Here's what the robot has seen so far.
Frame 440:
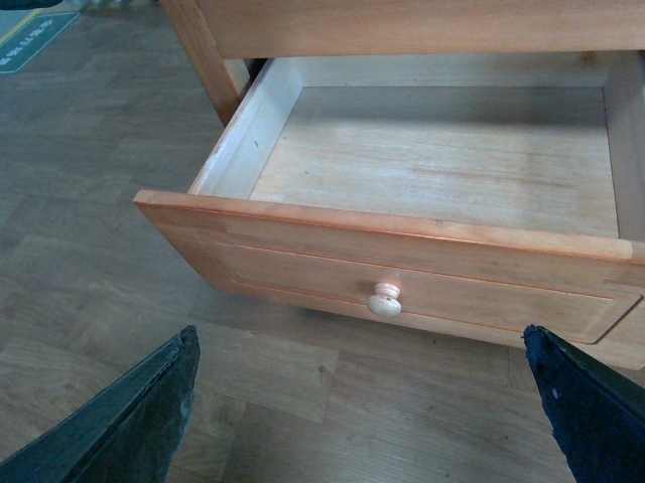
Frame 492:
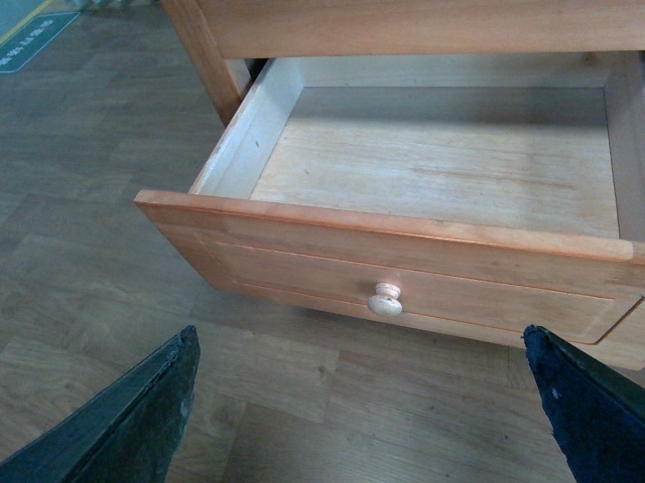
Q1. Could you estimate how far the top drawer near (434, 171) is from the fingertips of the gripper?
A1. Around 31.9 cm.

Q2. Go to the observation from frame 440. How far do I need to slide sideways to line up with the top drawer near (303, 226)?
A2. Left: 2.1 cm.

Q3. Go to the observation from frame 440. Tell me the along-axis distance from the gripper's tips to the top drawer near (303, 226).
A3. Around 14.9 cm.

